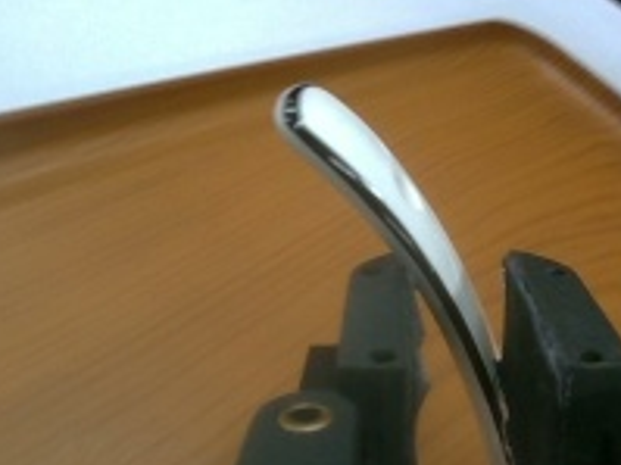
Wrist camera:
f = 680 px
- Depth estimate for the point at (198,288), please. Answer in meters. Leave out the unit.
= 0.168
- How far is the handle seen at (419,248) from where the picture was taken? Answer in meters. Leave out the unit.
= 0.081
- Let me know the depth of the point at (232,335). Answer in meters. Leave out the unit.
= 0.162
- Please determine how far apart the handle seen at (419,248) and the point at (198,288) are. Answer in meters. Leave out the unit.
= 0.096
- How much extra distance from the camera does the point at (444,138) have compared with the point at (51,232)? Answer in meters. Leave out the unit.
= 0.094
